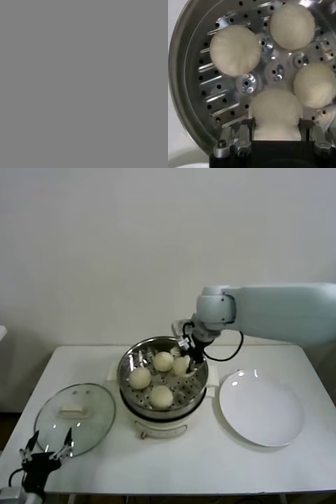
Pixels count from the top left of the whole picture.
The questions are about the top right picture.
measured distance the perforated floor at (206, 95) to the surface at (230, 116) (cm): 4.9
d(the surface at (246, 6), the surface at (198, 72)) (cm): 13.4
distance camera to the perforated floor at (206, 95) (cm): 29.7
